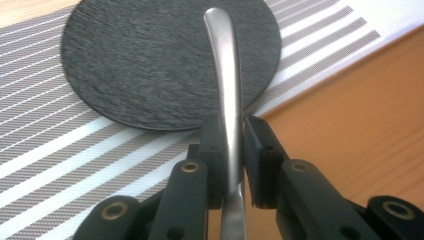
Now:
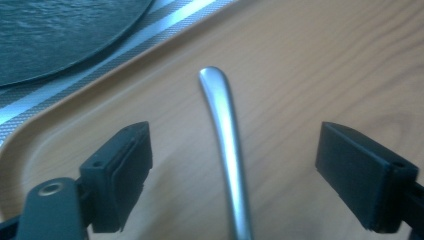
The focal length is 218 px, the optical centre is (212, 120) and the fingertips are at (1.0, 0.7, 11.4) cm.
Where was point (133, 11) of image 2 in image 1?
[258, 86]
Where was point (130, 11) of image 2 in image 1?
[256, 85]
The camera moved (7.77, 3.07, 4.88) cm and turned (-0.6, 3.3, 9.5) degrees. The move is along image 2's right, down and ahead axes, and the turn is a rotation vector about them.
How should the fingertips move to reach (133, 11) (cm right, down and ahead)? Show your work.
In image 1: (258, 86)
Lens distortion: small
With the camera's turn undone = (258, 86) rotated by (0.6, -3.3, -9.5) degrees = (239, 78)
Shift in x = 239 − 133 = 106 px
Pixels from centre = 239 − 212 = 27 px
Depth = (focal length × move right − pixels from centre × move ahead) / shift = (218 × 7.77 − 27 × 4.88) / 106 = (1693.86 − 131.76) / 106 = 1562.1 / 106 = 14.7 cm
Right of the camera = (x − centre x) × depth / focal length = (133 − 212) × 14.7 / 218 = -5.3 cm
Down from the camera = (y − centre y) × depth / focal length = (11 − 120) × 14.7 / 218 = -7.3 cm
From the fingertips = (right, down, depth) − fingertips = (-5.3, -7.3, 14.7) − (1.0, 0.7, 11.4) = (-6.3, -8.0, 3.3) cm
Would the fingertips close on that exact spot? no
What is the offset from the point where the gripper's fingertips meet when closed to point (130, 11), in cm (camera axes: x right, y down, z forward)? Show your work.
In image 1: (256, 85)
Lens distortion: small
With the camera's turn undone = (256, 85) rotated by (0.6, -3.3, -9.5) degrees = (237, 77)
Shift in x = 237 − 130 = 107 px
Pixels from centre = 237 − 212 = 25 px
Depth = (focal length × move right − pixels from centre × move ahead) / shift = (218 × 7.77 − 25 × 4.88) / 107 = (1693.86 − 122) / 107 = 1571.86 / 107 = 14.7 cm
Right of the camera = (x − centre x) × depth / focal length = (130 − 212) × 14.7 / 218 = -5.5 cm
Down from the camera = (y − centre y) × depth / focal length = (11 − 120) × 14.7 / 218 = -7.3 cm
From the fingertips = (right, down, depth) − fingertips = (-5.5, -7.3, 14.7) − (1.0, 0.7, 11.4) = (-6.5, -8.0, 3.3) cm
Would the fingertips close on that exact spot? no
